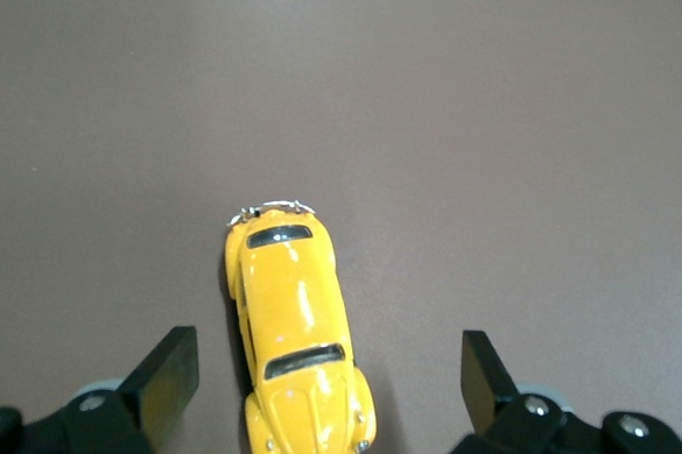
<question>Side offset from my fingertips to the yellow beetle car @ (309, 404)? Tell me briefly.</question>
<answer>Around 0.008 metres left.</answer>
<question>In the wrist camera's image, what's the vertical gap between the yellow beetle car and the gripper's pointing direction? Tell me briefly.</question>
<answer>The yellow beetle car is 0.022 metres down.</answer>
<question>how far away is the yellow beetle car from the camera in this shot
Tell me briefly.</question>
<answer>I'd say 0.161 metres.</answer>
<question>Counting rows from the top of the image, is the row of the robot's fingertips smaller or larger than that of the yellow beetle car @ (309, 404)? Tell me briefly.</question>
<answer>The row number is smaller for the robot's fingertips.</answer>
